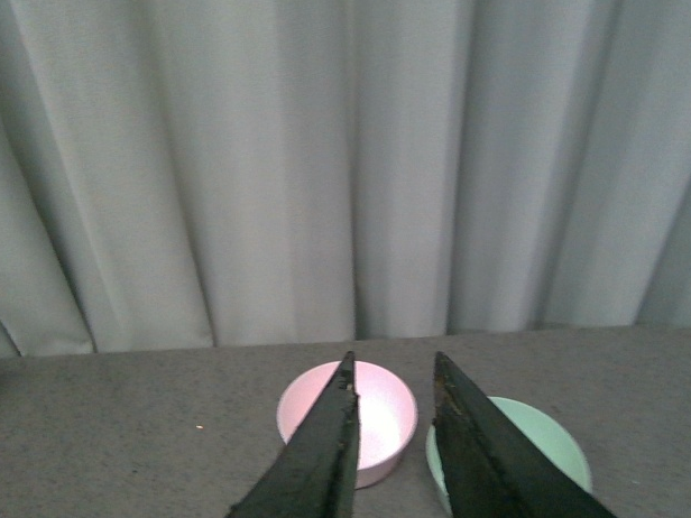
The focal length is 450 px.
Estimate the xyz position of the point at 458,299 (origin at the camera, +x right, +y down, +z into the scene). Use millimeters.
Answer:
(142, 52, 563)

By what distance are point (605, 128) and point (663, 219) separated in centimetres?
12.1

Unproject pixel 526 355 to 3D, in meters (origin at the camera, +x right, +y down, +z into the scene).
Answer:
(0.214, 0.115, 0.523)

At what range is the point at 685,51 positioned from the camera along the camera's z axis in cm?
41.3

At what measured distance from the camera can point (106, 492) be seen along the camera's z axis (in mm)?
380

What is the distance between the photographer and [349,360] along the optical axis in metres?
0.096

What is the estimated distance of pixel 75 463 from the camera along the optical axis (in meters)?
0.407

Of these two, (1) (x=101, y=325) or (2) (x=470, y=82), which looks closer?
(2) (x=470, y=82)

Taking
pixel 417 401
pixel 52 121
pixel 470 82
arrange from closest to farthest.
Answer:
pixel 52 121
pixel 470 82
pixel 417 401

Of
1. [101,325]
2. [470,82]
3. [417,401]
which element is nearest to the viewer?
[470,82]

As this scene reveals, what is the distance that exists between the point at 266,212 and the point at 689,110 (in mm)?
427

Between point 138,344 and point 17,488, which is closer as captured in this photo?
point 17,488

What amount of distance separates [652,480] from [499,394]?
14.4cm

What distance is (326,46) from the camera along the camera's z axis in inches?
15.28

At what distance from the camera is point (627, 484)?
1.217 feet

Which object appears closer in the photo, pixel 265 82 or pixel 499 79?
pixel 265 82

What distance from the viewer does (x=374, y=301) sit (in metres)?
0.553

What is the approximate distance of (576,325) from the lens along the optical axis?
1.937ft

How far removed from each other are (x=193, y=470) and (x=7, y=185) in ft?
1.044

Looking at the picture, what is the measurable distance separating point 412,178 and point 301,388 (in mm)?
235

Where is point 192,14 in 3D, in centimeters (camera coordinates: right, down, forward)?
(-12.9, -20.6, 37.5)

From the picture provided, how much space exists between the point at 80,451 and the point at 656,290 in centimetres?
69.3

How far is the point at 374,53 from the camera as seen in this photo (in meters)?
0.410
